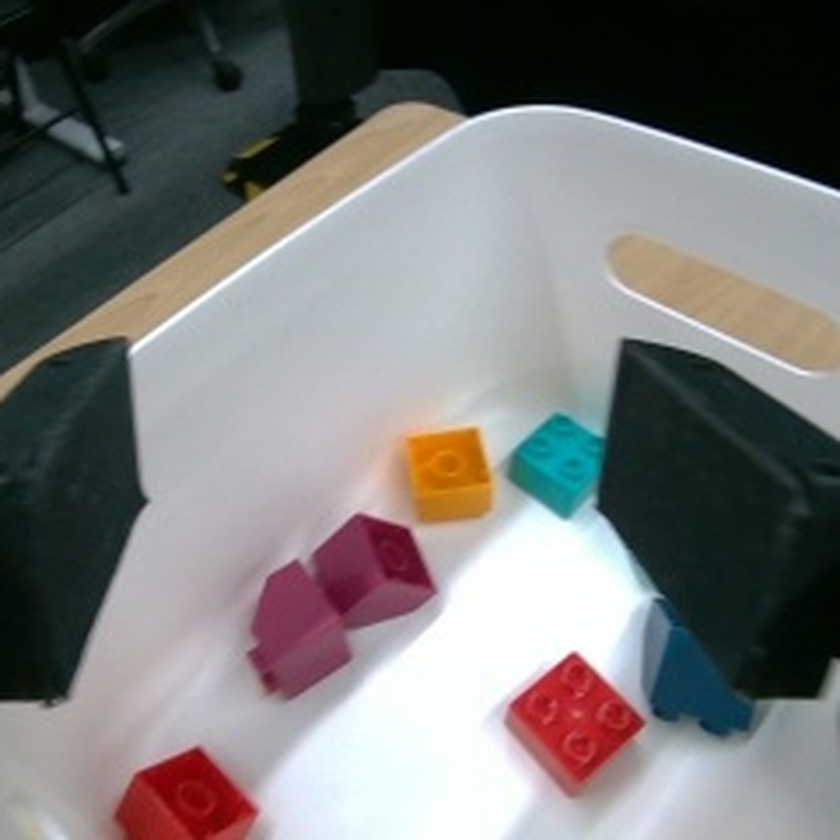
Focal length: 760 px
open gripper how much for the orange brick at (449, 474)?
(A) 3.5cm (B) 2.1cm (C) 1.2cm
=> (A) 3.5cm
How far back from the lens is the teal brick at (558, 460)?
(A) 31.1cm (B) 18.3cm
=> (A) 31.1cm
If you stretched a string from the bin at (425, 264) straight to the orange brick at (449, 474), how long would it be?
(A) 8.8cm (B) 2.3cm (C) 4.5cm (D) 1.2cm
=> (A) 8.8cm
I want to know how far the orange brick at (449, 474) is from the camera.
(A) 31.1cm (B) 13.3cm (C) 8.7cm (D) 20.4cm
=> (A) 31.1cm
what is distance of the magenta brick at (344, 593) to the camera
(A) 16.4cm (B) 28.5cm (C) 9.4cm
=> (B) 28.5cm
